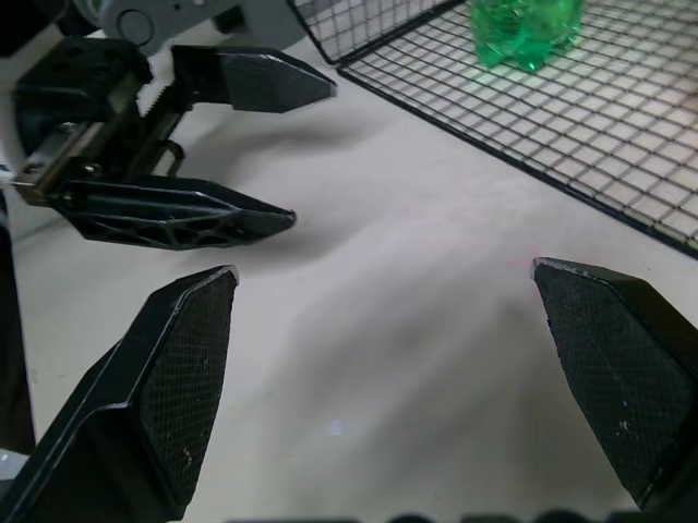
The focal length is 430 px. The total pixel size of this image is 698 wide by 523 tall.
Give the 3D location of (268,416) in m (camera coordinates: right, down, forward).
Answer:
(-0.025, 0.053, 0.146)

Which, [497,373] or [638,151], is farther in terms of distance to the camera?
[638,151]

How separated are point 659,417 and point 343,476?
0.091 metres

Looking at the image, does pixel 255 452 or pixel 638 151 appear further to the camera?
pixel 638 151

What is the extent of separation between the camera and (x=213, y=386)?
0.085 metres

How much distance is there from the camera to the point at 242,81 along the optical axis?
0.187m

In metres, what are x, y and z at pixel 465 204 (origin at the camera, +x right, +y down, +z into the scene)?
(0.054, -0.025, 0.191)

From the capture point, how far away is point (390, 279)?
17.2cm

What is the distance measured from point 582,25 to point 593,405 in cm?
27.4

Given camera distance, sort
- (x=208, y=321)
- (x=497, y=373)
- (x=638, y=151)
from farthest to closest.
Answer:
(x=638, y=151), (x=497, y=373), (x=208, y=321)

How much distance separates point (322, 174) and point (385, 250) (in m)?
0.065

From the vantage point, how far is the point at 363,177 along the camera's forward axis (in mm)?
218

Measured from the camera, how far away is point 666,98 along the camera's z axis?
20.4 cm

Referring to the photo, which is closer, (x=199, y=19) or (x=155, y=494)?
(x=155, y=494)

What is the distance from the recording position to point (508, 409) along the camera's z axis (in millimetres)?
128

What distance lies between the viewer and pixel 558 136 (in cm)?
20.5

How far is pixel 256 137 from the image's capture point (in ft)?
0.853

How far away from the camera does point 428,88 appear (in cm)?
25.8

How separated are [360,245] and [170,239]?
7.9 centimetres

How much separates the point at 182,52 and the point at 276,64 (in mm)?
43

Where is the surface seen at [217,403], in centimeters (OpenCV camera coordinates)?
(-2.6, 2.9, 8.7)

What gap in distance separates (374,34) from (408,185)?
0.164 m

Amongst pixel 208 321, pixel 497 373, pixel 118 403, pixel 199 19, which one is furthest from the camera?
pixel 199 19
